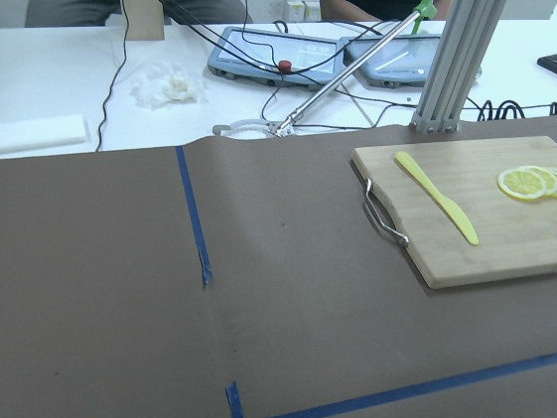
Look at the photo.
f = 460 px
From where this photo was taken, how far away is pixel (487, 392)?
15.9 inches
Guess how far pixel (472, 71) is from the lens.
26.2 inches
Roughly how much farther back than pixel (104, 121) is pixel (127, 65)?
8.5 inches
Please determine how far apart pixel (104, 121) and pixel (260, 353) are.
24.2 inches
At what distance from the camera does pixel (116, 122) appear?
33.8 inches
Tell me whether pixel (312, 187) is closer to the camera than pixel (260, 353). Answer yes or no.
no
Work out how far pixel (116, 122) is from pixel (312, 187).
16.6 inches
